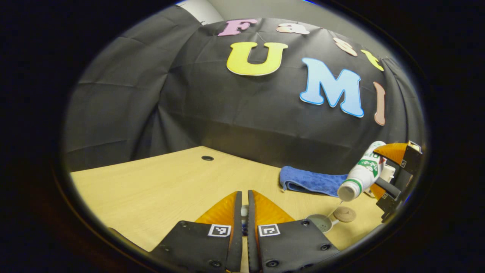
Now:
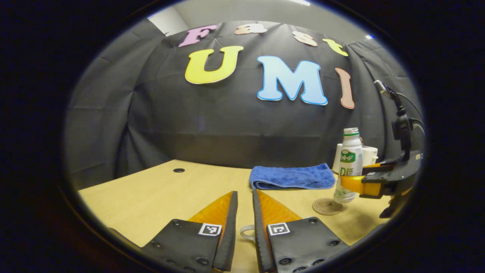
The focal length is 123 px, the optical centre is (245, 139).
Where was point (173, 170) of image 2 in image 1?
[201, 157]
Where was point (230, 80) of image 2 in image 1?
[273, 77]
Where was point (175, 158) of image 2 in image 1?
[204, 145]
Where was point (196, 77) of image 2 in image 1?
[239, 68]
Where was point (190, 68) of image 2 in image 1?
[233, 58]
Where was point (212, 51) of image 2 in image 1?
[256, 44]
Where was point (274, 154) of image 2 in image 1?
[305, 157]
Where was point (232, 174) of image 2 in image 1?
[262, 170]
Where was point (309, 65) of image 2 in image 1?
[350, 75]
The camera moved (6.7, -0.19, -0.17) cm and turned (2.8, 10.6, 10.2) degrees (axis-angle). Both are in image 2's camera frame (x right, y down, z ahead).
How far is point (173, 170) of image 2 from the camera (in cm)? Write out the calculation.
Match in image 1: (201, 157)
Lens distortion: too large to triangulate
Depth ≈ 53.7 cm
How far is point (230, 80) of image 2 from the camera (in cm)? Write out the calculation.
Match in image 1: (273, 77)
Lens distortion: too large to triangulate
Depth ≈ 64.4 cm
